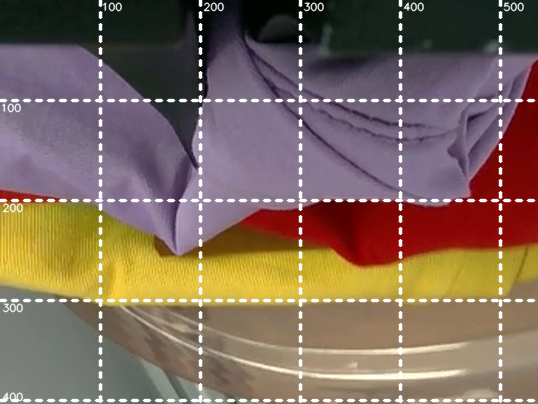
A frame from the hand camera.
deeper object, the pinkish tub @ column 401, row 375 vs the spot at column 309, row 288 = pinkish tub @ column 401, row 375
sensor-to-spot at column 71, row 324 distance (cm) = 46.9
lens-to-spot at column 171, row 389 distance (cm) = 39.3
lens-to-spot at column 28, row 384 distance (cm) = 42.2
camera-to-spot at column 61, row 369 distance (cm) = 44.8
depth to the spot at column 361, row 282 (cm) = 19.1
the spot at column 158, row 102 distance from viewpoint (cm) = 10.1
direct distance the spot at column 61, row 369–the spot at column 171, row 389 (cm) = 11.0
